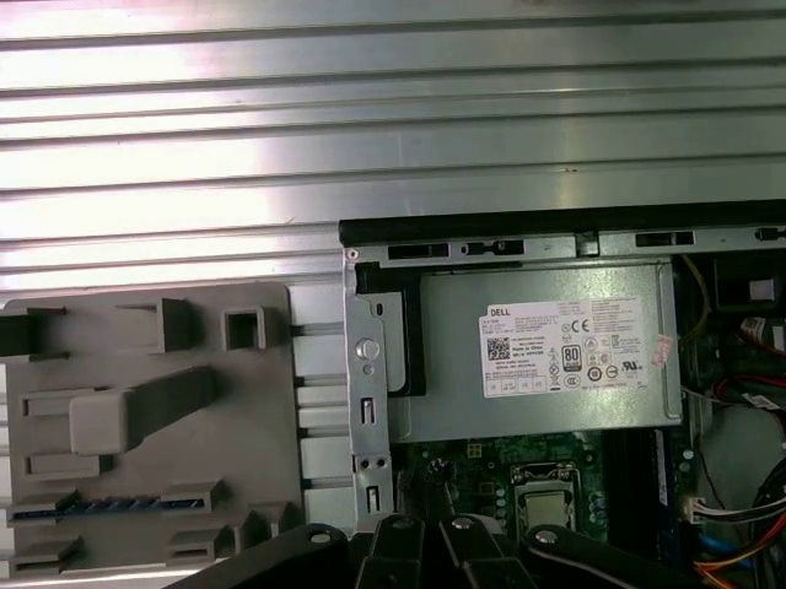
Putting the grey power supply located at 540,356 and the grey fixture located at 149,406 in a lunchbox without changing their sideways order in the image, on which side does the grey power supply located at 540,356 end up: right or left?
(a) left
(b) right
b
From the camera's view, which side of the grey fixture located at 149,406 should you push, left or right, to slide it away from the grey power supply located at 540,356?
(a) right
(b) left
a
